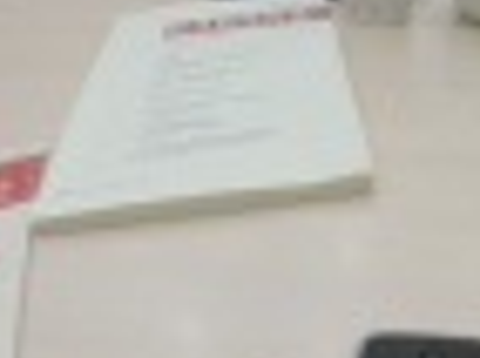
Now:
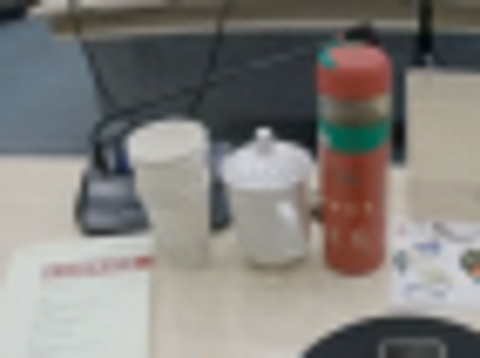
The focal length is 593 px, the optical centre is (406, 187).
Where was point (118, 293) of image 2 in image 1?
[289, 42]
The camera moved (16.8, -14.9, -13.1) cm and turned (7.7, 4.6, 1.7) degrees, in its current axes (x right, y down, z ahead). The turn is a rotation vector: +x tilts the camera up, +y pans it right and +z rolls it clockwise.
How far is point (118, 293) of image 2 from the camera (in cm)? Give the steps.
Match in image 1: (289, 42)
Lens distortion: too large to triangulate
Estimated depth ≈ 53.2 cm
